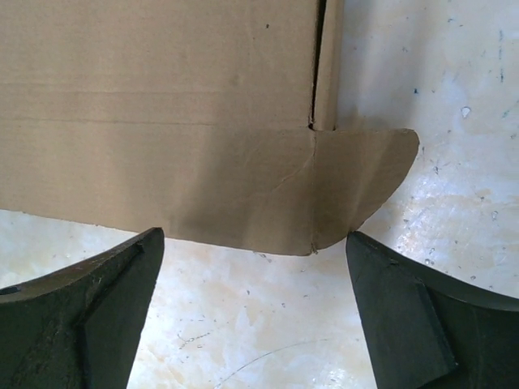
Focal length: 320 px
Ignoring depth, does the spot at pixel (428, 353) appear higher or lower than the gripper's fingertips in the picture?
Lower.

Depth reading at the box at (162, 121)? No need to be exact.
Approx. 16 centimeters.

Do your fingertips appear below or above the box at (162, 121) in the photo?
Below.

